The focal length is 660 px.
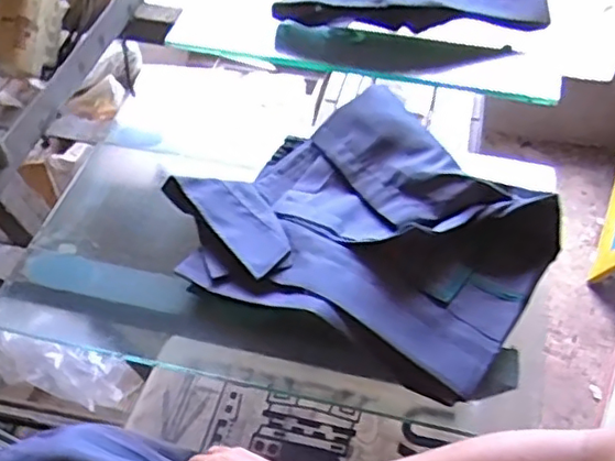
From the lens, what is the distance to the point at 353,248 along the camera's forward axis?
0.726 metres

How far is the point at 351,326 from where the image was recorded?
666 millimetres

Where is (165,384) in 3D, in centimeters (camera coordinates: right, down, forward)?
(-18.2, 19.8, 83.8)

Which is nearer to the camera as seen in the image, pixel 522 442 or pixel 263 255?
pixel 522 442

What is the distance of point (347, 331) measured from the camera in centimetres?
66.7

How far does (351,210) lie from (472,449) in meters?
0.385

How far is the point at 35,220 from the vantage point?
938 mm

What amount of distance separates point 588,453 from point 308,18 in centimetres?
82.7

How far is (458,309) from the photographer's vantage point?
0.709m

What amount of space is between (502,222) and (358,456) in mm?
329

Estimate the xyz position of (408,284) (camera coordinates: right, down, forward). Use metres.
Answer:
(0.110, 0.059, 0.708)

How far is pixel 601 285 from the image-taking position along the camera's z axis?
6.352 feet

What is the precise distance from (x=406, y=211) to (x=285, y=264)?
0.513 ft

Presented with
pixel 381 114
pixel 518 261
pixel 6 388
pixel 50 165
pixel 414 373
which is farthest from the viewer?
pixel 50 165

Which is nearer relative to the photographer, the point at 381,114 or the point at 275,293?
the point at 275,293

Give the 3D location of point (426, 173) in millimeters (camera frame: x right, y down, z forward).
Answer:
(141, -66, 788)

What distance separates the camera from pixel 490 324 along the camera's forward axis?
2.306 ft

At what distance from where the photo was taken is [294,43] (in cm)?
110.1

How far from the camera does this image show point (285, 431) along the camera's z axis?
0.813 metres

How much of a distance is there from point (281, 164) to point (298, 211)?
93 millimetres

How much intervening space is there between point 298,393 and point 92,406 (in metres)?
0.812

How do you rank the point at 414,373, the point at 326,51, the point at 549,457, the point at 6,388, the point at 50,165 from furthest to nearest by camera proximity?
1. the point at 50,165
2. the point at 6,388
3. the point at 326,51
4. the point at 414,373
5. the point at 549,457

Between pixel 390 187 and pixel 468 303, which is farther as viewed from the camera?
pixel 390 187
